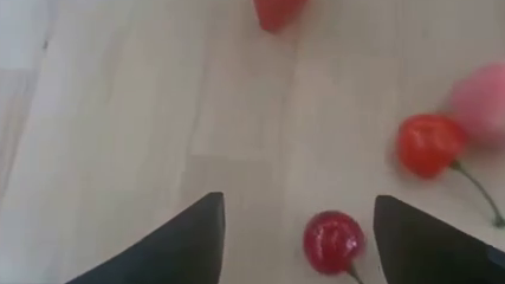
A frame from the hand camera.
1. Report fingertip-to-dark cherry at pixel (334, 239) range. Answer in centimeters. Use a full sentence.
The Euclidean distance from the gripper fingertips to the dark cherry at pixel (334, 239) is 4.2 centimeters.
